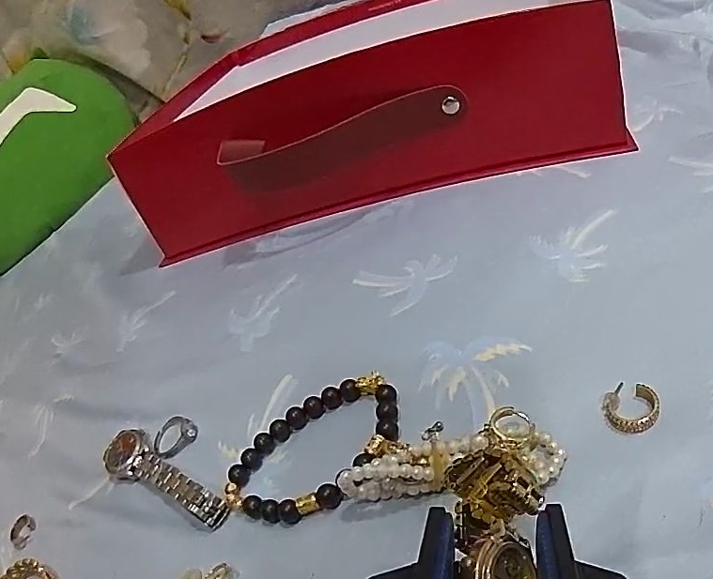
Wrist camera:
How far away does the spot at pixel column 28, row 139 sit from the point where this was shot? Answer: The depth is 25.9 inches.
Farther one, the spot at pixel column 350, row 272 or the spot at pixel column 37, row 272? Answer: I'd go with the spot at pixel column 37, row 272.
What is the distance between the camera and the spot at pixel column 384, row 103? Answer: I'd estimate 12.0 inches.
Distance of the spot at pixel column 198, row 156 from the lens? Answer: The depth is 13.9 inches.
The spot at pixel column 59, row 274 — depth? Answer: Looks like 20.4 inches.
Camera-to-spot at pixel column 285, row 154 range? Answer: The camera is 12.2 inches from the spot at pixel column 285, row 154.
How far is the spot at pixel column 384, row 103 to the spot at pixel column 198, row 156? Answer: Just about 4.8 inches.
